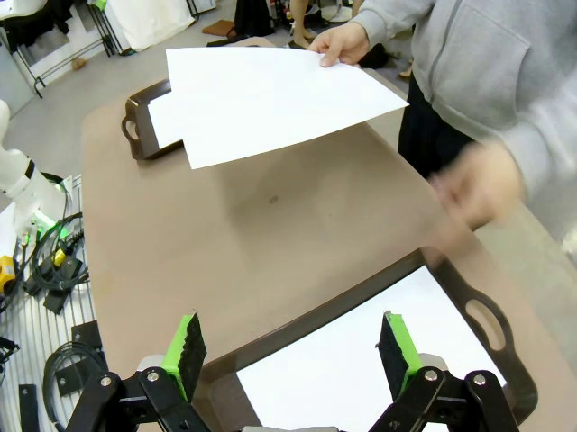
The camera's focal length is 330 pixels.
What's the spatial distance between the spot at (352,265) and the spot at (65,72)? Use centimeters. Straight line: 458.5 cm.
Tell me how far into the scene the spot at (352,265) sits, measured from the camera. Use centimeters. It's about 45.8 cm away.
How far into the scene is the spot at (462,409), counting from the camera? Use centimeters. The depth is 8.2 cm.
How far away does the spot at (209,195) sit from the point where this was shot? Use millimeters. It's about 556 mm away.
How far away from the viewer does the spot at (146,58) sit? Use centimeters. The spot at (146,58) sits about 286.7 cm away.
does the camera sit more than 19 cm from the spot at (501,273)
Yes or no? yes
